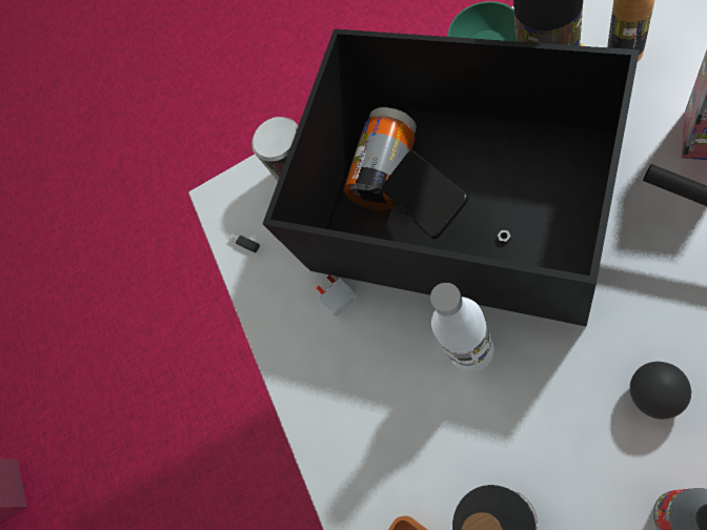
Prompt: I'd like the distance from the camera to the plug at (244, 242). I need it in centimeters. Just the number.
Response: 95.9

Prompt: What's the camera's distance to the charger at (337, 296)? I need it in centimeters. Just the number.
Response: 88.0

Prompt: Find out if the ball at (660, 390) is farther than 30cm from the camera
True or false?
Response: True.

